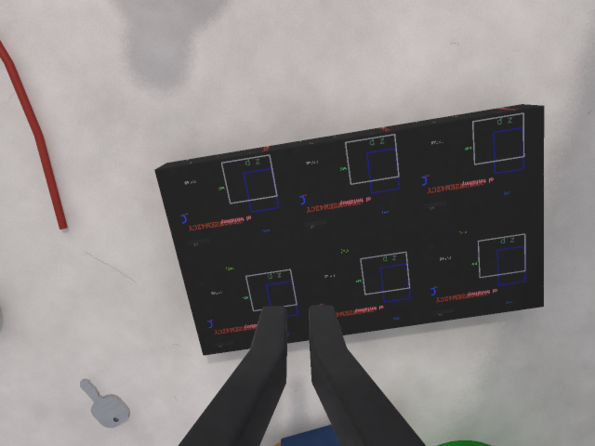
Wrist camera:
Point <491, 319> sits 0.30 meters from the camera.
In this image, the depth of the box at pixel <363, 227> is roughly 0.25 meters.
The camera sees the key at pixel <106, 406> at a depth of 0.31 meters.
